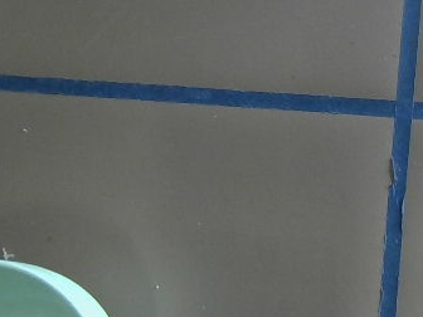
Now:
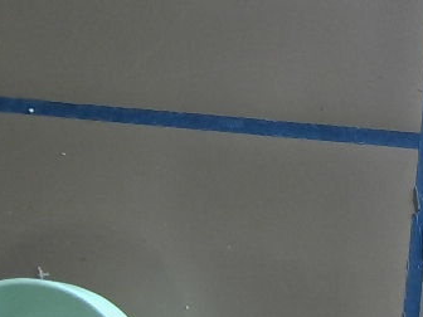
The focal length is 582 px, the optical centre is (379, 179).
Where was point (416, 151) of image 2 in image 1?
[391, 120]
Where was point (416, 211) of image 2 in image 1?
[392, 183]
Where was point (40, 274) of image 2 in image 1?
[5, 256]
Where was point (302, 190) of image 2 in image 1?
[274, 163]
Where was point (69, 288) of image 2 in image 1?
[30, 269]
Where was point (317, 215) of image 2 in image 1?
[290, 189]
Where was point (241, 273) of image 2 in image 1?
[211, 250]
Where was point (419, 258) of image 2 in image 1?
[397, 231]
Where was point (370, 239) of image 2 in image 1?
[345, 212]
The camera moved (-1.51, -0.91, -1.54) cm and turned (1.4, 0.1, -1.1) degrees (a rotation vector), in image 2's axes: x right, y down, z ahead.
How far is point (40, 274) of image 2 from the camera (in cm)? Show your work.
Match in image 1: (5, 256)
Lens distortion: small
With the camera's turn undone = (5, 256) rotated by (-1.4, -0.1, 1.1) degrees = (1, 263)
Parallax in x = 1 − 40 = -39 px
Pixels from centre = 1 − 379 = -378 px
Depth = (focal length × move right − pixels from centre × move ahead) / parallax = (582 × (-1.51) − (-378) × (-1.54)) / (-39) = (-878.82 − 582.12) / (-39) = -1460.94 / (-39) = 37.5 cm
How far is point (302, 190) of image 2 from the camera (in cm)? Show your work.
Match in image 1: (274, 163)
Lens distortion: small
With the camera's turn undone = (274, 163) rotated by (-1.4, -0.1, 1.1) degrees = (273, 175)
Parallax in x = 273 − 302 = -29 px
Pixels from centre = 273 − 379 = -106 px
Depth = (focal length × move right − pixels from centre × move ahead) / parallax = (582 × (-1.51) − (-106) × (-1.54)) / (-29) = (-878.82 − 163.24) / (-29) = -1042.06 / (-29) = 35.9 cm
